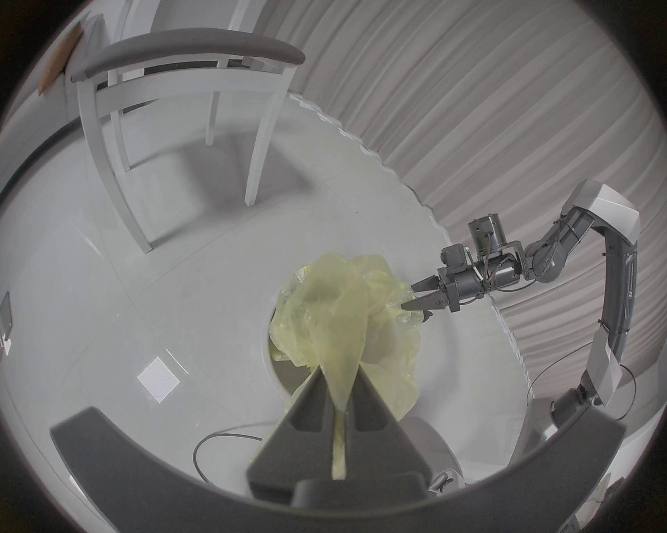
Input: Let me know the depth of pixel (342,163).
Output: About 36.3 inches
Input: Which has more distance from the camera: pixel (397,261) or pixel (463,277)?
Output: Pixel (397,261)
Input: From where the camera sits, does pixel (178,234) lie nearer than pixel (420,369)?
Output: Yes
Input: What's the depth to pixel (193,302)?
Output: About 14.1 inches
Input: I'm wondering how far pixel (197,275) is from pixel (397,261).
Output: About 29.2 inches
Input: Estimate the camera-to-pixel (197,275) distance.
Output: About 15.1 inches
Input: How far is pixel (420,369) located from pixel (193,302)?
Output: About 30.3 inches
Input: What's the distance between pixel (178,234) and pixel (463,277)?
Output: About 26.3 inches
